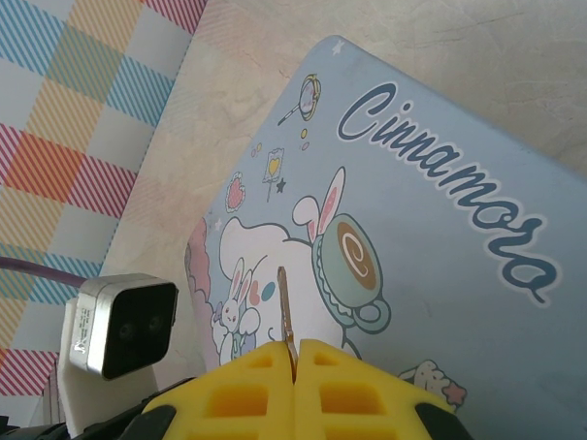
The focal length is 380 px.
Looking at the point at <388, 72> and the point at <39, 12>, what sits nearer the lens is the point at <388, 72>.
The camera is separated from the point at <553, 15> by 164 millimeters.
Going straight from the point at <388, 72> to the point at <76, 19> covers 630 millimeters.
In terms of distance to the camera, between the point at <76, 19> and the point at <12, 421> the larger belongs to the point at <12, 421>.
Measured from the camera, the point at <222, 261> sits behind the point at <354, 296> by 59 millimeters.
